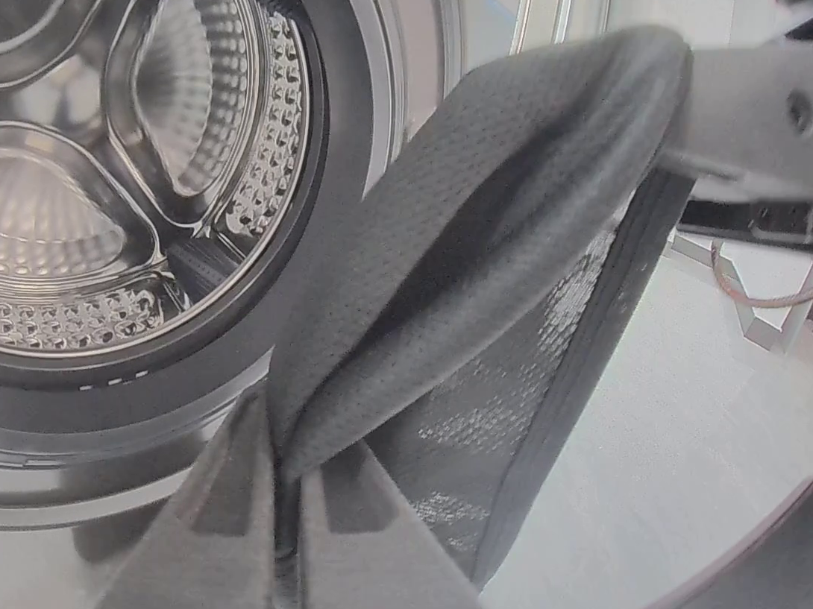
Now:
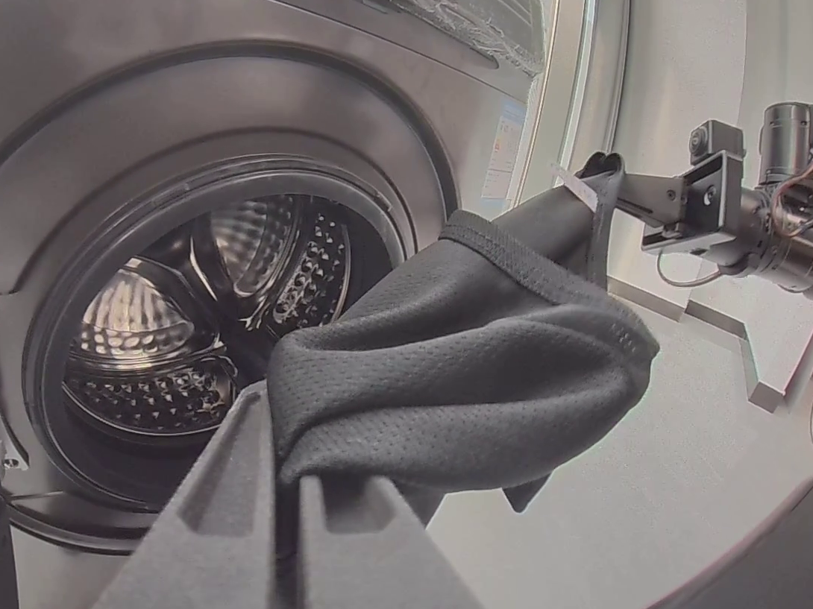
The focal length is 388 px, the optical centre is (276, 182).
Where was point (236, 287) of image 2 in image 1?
[177, 183]
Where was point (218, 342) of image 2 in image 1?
[157, 255]
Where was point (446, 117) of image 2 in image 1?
out of view
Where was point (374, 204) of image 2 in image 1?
out of view
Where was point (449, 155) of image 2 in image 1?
out of view
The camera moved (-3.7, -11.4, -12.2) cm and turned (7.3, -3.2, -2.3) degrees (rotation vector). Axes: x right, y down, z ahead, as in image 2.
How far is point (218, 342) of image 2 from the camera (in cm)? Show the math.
In image 1: (157, 255)
Lens distortion: too large to triangulate
Estimated depth ≈ 62.7 cm
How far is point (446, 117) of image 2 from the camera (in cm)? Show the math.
In image 1: out of view, so can't triangulate
Estimated depth ≈ 30.5 cm
